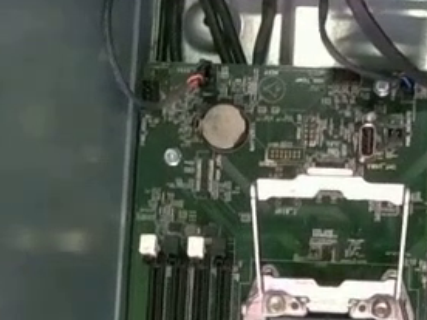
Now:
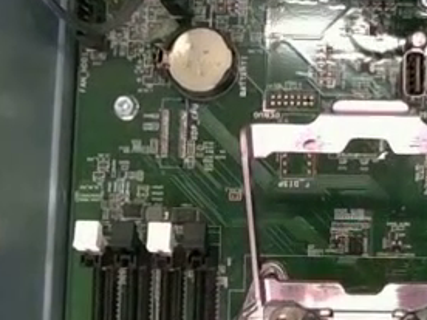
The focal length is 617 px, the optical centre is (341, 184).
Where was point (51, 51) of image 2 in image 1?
[123, 117]
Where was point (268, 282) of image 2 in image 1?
[266, 277]
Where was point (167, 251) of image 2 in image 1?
[200, 256]
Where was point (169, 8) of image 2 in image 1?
[202, 88]
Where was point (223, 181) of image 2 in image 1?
[237, 208]
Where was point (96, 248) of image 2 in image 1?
[153, 252]
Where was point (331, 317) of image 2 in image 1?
[308, 302]
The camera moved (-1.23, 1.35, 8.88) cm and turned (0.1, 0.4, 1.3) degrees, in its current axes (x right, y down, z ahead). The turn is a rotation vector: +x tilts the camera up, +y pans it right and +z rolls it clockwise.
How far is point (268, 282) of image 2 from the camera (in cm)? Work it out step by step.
Match in image 1: (266, 277)
Lens distortion: small
Without the rotation = (266, 277) rotated by (-0.1, -0.4, -1.3) degrees = (264, 280)
Disparity in x = 264 - 268 = -4 px, too small to triangulate
Depth ≈ 18.0 cm
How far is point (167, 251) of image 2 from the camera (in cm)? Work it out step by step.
Match in image 1: (200, 256)
Lens distortion: small
Without the rotation = (200, 256) rotated by (-0.1, -0.4, -1.3) degrees = (197, 260)
Disparity in x = 197 - 167 = 30 px
Pixels from centre = 197 - 341 = -144 px
Depth = (focal length × move right - pixels from centre × move ahead) / disparity = (617 × (-1.23) - (-144) × 8.88) / 30 = (-758.91 - (-1278.72)) / 30 = 519.81 / 30 = 17.3 cm
